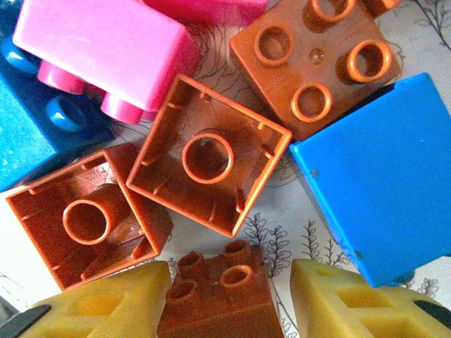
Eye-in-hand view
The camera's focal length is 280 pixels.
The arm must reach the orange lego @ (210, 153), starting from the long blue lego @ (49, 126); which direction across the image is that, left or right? right
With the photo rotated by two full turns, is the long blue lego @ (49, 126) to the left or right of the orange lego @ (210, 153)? left
